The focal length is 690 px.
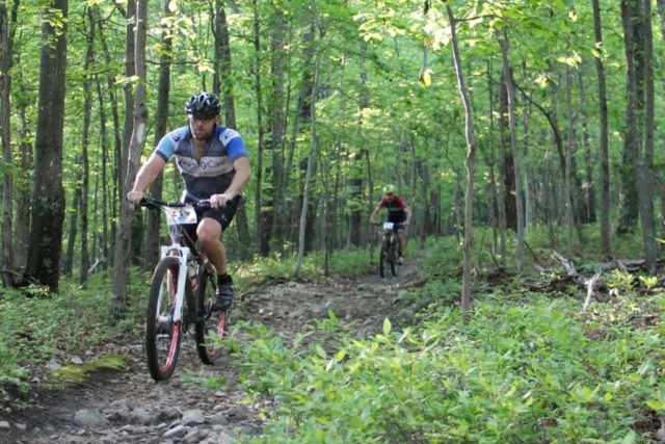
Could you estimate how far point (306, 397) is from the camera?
2.93 m

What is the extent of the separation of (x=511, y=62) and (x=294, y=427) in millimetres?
13032

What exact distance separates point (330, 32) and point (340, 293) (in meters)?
5.28

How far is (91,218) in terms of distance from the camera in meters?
34.8

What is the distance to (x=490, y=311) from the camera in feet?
17.5

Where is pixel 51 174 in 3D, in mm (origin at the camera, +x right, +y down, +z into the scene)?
(-4272, -726, 10531)

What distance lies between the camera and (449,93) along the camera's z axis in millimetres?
17141

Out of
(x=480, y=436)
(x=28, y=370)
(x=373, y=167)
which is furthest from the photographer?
(x=373, y=167)

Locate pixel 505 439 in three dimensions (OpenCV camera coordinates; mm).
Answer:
(727, 912, 2910)

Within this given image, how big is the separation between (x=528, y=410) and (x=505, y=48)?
9164mm

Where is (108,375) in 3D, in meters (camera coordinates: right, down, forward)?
(-1.99, 1.37, 6.17)

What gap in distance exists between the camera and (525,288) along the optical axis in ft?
32.1

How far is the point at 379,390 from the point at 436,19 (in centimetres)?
492

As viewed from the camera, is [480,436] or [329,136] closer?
[480,436]

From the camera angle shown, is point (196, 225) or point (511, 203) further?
point (511, 203)

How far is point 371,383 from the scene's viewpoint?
2936 millimetres

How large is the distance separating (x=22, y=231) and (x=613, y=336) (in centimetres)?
1563

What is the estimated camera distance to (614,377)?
3.92m

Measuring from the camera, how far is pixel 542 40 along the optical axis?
1160 centimetres

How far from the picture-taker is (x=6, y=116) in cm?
1079

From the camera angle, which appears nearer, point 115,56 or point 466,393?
point 466,393

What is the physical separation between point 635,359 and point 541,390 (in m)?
1.84

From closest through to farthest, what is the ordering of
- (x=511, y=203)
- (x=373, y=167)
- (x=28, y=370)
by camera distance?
1. (x=28, y=370)
2. (x=511, y=203)
3. (x=373, y=167)
